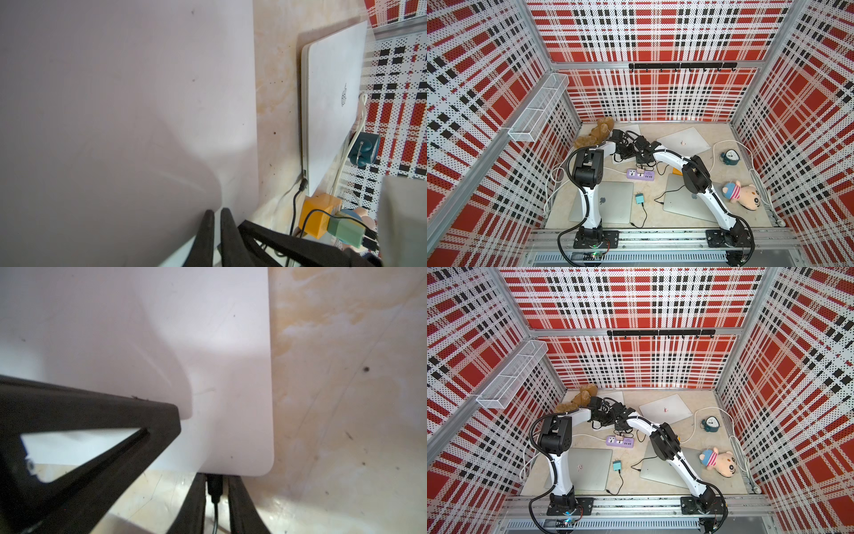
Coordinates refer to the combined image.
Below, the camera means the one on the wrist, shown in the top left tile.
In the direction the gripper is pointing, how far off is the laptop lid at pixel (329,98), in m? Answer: Around 0.152 meters
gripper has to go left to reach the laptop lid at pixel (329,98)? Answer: No
